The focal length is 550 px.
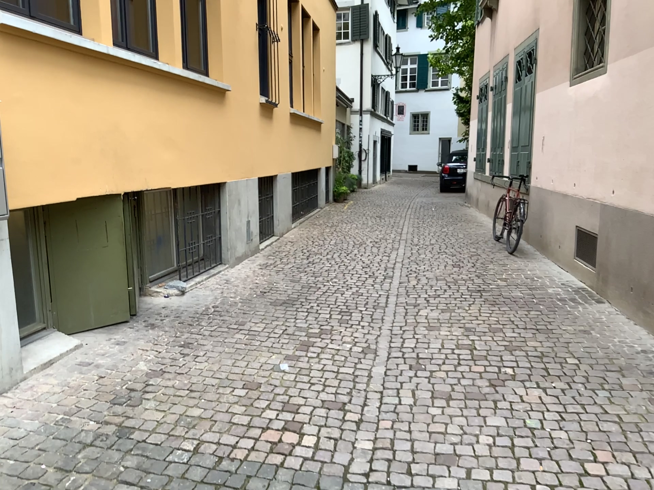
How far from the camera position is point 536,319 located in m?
4.61

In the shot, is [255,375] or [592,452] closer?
[592,452]

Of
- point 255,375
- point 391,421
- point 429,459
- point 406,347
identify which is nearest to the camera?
point 429,459

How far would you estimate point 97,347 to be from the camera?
3.84 meters

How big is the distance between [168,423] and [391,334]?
2.01 m

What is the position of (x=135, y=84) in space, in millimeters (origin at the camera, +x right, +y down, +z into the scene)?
(-1501, -1299, 4398)

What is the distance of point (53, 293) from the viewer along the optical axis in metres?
3.99

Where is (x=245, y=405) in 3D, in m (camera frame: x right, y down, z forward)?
(-0.44, 0.92, 3.11)

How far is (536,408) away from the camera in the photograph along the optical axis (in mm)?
3047

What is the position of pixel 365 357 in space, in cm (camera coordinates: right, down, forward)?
(31, 80, 387)

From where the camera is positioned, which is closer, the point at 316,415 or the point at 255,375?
the point at 316,415

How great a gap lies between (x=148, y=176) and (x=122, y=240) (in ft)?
1.91

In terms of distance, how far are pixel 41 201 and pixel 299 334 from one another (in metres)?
2.07

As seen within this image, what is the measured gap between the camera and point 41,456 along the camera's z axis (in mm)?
2486

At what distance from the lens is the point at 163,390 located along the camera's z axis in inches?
128

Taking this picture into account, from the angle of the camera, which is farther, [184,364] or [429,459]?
[184,364]

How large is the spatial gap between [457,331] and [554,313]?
3.45 feet

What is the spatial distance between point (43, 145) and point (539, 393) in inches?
133

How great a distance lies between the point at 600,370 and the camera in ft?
11.6

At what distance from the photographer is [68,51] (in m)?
3.60

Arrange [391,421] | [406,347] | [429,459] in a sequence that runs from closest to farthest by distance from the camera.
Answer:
[429,459], [391,421], [406,347]

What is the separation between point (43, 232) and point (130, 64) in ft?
4.86

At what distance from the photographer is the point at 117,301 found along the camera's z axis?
4438mm
